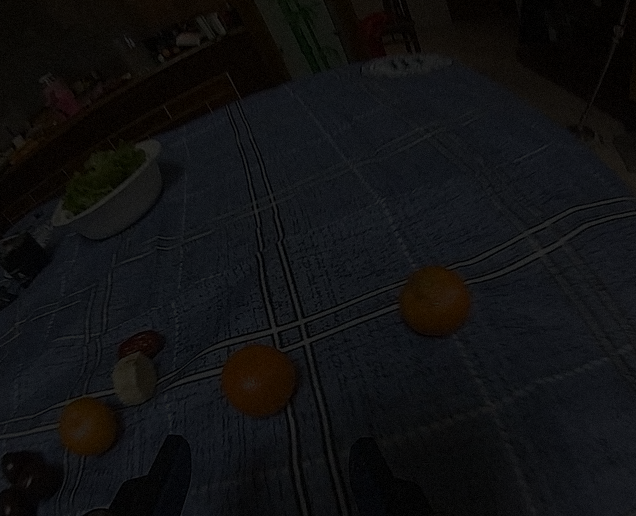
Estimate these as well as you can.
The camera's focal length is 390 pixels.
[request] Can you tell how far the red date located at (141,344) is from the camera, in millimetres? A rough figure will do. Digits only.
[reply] 226
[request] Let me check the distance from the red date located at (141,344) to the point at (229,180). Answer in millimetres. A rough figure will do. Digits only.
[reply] 205
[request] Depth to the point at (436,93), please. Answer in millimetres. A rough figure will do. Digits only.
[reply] 380
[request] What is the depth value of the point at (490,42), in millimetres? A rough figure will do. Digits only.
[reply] 2922
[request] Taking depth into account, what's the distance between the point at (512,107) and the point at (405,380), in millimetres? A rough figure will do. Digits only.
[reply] 289
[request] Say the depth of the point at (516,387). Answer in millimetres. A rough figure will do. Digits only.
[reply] 147
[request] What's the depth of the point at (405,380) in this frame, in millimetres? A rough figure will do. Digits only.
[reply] 169
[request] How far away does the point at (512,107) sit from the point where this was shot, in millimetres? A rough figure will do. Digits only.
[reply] 318
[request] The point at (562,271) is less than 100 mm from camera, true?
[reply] nope
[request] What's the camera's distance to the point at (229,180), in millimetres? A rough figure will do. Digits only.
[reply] 381
